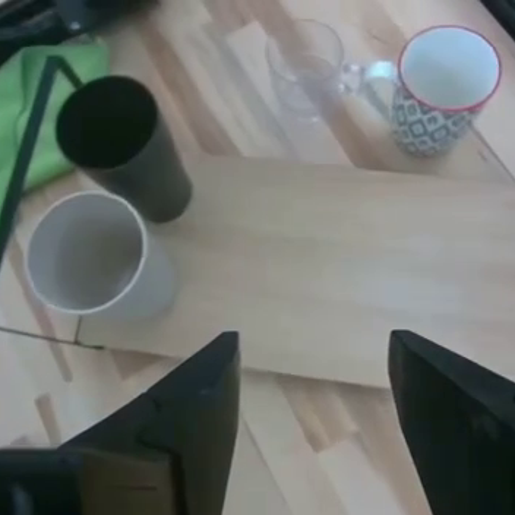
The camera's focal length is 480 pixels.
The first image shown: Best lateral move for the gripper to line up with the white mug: left.
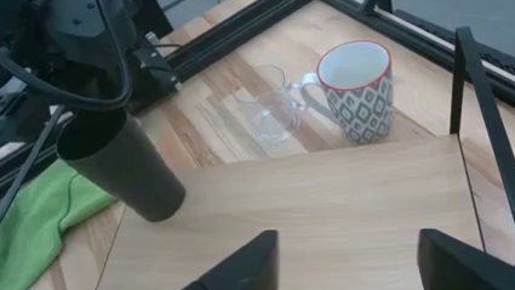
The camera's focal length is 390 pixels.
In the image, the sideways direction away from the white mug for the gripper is left.
